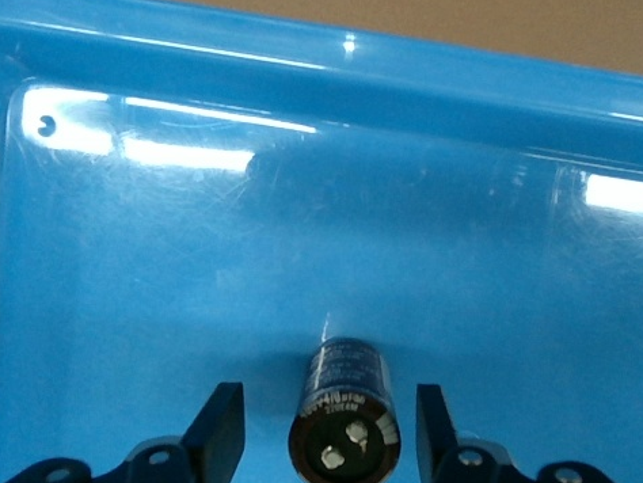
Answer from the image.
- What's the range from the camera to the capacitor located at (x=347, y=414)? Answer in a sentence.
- The camera's distance to the capacitor located at (x=347, y=414) comes out to 13.9 cm.
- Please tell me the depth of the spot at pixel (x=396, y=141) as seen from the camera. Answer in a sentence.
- The spot at pixel (x=396, y=141) lies at roughly 17.5 cm from the camera.
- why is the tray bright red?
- it isn't red, it's blue
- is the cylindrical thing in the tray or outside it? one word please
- in
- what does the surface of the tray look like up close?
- it's smooth and shiny with lots of fine scratches and bright light reflections.
